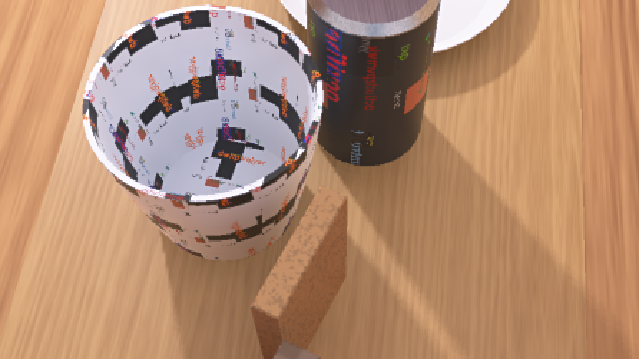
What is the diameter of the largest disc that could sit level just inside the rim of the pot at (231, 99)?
approximately 10.8 centimetres
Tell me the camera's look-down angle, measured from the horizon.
approximately 59°
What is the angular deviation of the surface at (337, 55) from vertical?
approximately 0°
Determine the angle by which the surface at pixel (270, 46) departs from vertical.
approximately 7°
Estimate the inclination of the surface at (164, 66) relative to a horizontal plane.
approximately 81°
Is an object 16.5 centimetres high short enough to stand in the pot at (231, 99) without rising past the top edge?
no
